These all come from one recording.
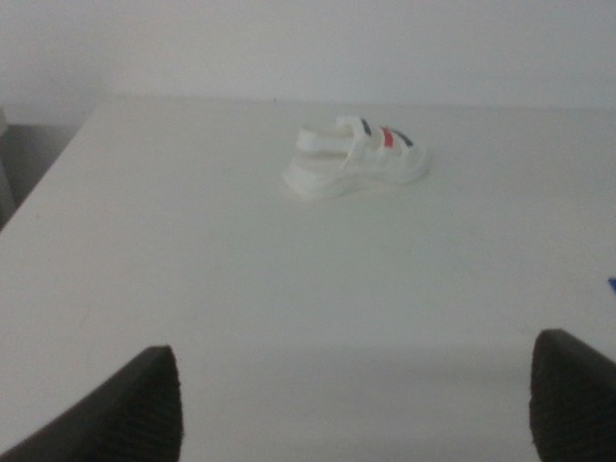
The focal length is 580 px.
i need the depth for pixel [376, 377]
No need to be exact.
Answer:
Roughly 30 cm from the viewpoint.
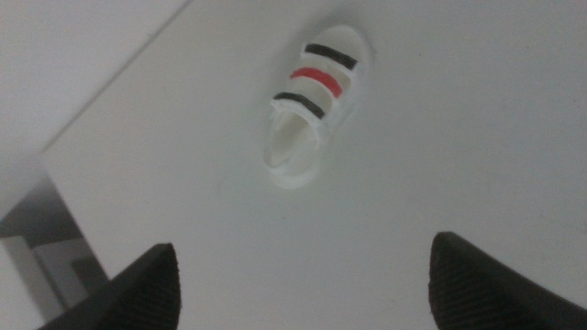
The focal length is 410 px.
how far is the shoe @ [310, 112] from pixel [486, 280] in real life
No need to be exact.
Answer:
About 20 cm, straight-line.
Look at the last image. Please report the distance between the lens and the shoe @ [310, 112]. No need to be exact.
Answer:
28 cm from the camera.
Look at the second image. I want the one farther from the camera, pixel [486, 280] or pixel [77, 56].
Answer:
It's pixel [77, 56].
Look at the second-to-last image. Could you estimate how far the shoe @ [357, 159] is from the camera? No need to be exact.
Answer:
Approximately 46 cm.
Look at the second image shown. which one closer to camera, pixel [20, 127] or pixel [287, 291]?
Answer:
pixel [287, 291]
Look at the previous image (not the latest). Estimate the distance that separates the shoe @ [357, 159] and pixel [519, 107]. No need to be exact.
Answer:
26 cm
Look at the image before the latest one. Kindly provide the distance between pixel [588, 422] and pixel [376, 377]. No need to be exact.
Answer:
Somewhere around 21 cm.
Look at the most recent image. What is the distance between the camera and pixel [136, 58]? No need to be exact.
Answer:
About 40 cm from the camera.
